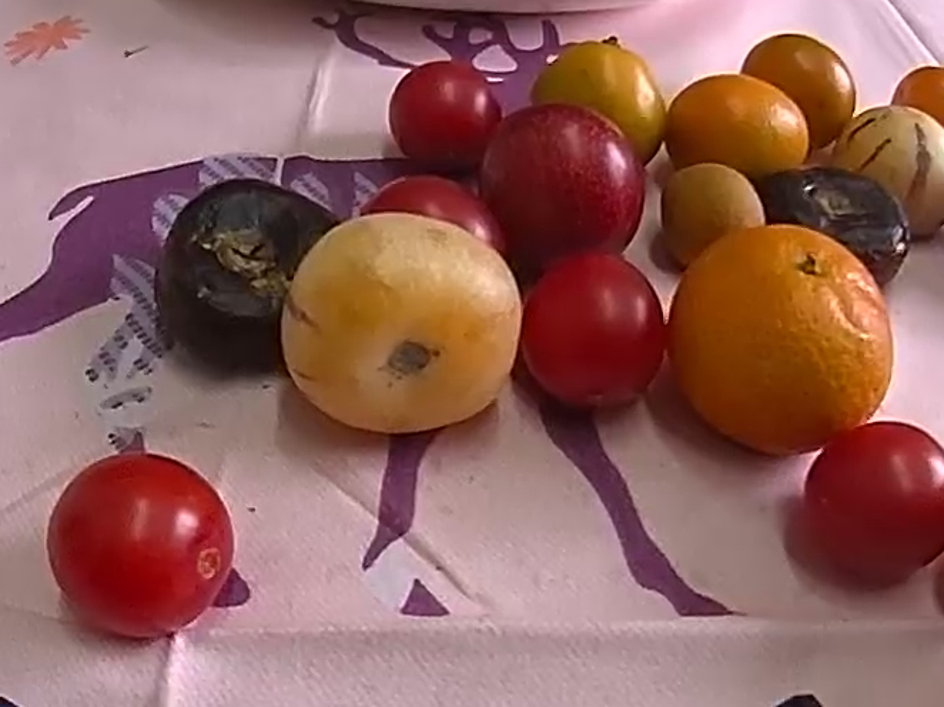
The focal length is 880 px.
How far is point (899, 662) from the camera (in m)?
0.14
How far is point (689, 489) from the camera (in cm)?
16.5
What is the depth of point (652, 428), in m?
0.17
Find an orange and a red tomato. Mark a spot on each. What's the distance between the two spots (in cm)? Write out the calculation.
Orange: pixel (776, 318), depth: about 14.5 cm
Red tomato: pixel (141, 536), depth: about 12.9 cm
Difference in the image plane: about 11.3 cm
Depth difference = 14.5 - 12.9 = 1.6 cm
Distance = sqrt(difference in the image plane^2 + depth difference^2) = sqrt(11.3^2 + 1.6^2) = 11.4 cm
